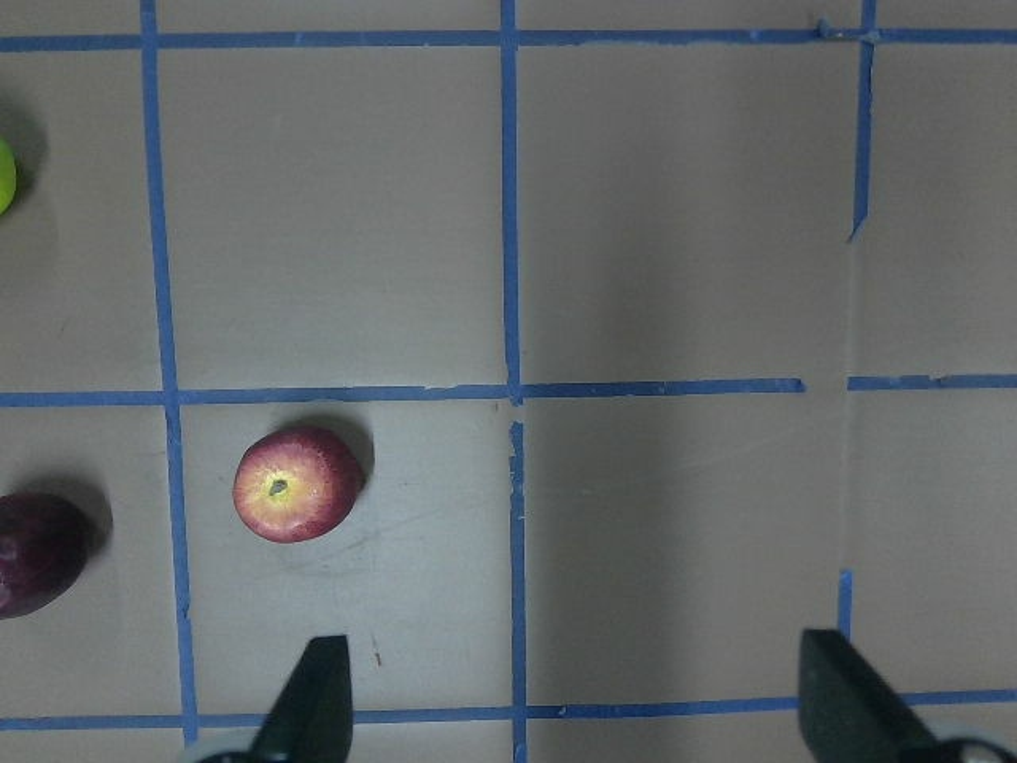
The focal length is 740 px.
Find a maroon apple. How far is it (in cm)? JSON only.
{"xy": [35, 550], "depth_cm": 46.0}
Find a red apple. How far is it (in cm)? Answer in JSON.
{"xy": [297, 482], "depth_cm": 45.8}
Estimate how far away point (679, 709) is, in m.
0.543
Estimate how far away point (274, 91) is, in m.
0.491
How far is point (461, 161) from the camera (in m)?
0.499
